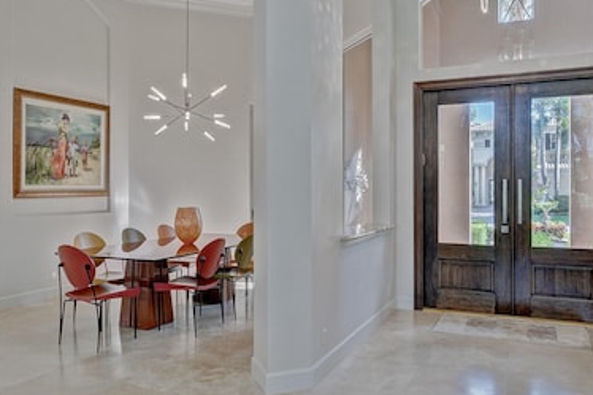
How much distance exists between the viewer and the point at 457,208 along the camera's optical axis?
18.4ft

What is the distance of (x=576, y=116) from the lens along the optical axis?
16.8 ft

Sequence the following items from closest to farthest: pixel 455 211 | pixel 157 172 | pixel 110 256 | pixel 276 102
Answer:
pixel 276 102, pixel 110 256, pixel 455 211, pixel 157 172

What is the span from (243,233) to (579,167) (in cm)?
370

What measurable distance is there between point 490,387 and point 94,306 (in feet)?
13.7

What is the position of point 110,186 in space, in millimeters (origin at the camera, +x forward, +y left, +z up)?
(6882, 2454, 150)

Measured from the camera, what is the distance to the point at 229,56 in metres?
7.69

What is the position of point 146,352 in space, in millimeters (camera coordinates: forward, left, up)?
(4265, 1215, -1256)

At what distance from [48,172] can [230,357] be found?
11.5 feet

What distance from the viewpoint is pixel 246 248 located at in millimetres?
5235

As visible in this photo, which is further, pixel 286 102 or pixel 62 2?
pixel 62 2

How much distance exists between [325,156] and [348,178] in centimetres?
305

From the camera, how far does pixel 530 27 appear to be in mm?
5301

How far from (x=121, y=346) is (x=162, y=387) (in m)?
1.06

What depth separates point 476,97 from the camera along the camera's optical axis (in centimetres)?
548

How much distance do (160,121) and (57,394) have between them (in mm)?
4616

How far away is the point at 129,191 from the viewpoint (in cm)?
715

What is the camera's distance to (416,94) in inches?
223

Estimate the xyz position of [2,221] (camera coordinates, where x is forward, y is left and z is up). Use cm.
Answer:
(569, 320, -26)

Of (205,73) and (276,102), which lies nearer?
(276,102)

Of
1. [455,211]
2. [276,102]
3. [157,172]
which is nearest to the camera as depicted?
[276,102]

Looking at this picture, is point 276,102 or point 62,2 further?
point 62,2

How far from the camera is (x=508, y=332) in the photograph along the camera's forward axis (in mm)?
4886
